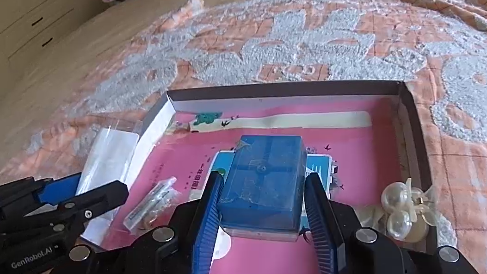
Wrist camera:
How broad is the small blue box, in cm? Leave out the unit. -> 3.1
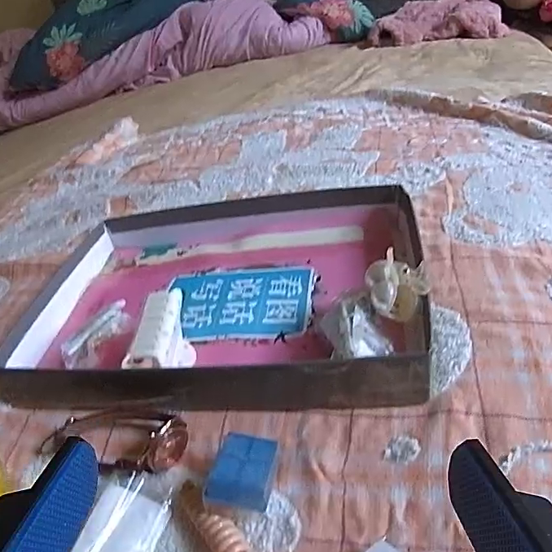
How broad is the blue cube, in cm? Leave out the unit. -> 3.0
